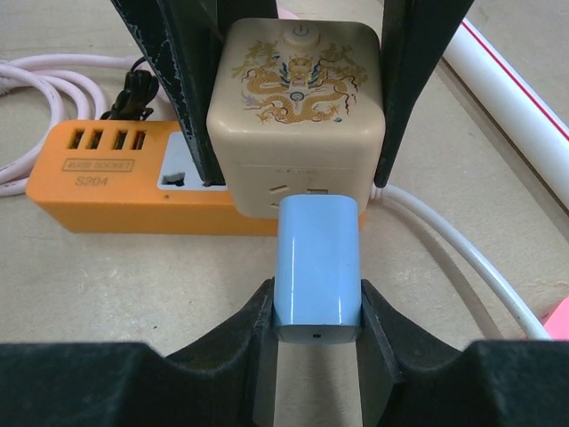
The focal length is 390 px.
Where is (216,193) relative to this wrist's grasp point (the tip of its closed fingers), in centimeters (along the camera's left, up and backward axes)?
(4.4, 3.7, -3.3)

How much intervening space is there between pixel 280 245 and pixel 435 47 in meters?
0.07

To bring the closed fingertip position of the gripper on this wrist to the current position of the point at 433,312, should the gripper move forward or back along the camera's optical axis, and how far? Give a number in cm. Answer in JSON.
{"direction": "forward", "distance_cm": 2.6}

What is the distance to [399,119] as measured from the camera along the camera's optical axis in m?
0.12

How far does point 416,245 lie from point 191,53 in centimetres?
13.5

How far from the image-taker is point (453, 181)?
0.679 feet

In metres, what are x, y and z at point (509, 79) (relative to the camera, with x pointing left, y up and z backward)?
(-0.128, 0.076, -0.208)

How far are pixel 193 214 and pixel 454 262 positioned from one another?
0.13 metres

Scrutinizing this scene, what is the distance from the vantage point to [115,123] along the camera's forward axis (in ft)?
0.67

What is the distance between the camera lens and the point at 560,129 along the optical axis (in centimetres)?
18.8

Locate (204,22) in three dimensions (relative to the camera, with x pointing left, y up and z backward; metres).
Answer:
(0.026, 0.062, -0.129)

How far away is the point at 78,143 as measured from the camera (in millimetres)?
205

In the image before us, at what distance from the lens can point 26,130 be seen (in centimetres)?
25.0

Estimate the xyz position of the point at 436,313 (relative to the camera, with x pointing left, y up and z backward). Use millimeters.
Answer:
(-70, -47, -173)

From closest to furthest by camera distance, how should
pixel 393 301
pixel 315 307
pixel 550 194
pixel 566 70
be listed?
pixel 315 307 → pixel 393 301 → pixel 550 194 → pixel 566 70

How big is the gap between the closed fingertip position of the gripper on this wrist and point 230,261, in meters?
0.06

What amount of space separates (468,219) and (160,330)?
162 mm

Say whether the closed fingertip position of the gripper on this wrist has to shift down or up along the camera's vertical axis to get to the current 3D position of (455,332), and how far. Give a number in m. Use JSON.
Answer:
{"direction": "down", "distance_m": 0.026}

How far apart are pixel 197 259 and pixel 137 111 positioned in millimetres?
85

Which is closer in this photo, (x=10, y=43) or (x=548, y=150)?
(x=548, y=150)

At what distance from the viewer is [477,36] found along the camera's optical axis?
22.9 cm

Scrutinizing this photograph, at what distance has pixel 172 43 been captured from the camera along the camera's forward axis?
0.366ft

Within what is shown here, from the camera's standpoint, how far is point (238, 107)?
12.1 centimetres

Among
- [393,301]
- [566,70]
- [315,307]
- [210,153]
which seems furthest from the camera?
[566,70]

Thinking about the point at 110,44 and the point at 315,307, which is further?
the point at 110,44

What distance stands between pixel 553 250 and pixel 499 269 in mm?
32

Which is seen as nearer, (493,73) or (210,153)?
(210,153)
